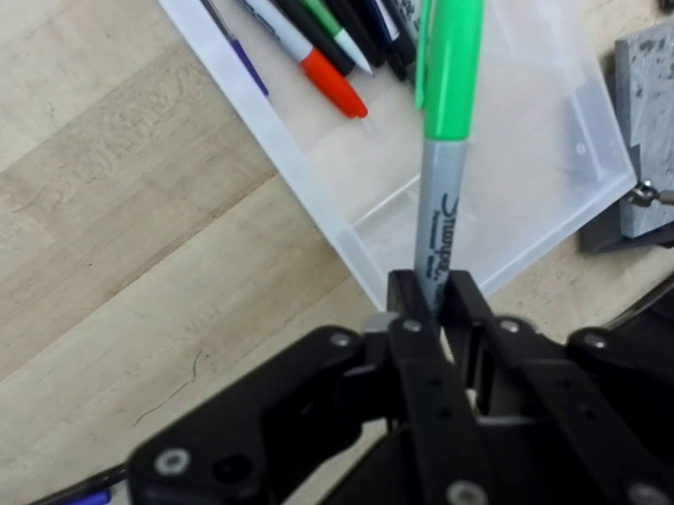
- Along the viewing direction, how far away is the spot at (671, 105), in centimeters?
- Looks like 38.5 centimeters.
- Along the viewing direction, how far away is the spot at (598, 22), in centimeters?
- Looks like 36.4 centimeters.
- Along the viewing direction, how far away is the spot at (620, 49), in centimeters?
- Looks like 36.3 centimeters.
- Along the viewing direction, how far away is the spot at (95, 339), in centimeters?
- Looks like 33.0 centimeters.
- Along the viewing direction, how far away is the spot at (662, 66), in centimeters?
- Looks like 37.0 centimeters.
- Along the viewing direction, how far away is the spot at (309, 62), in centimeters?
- Looks like 29.7 centimeters.
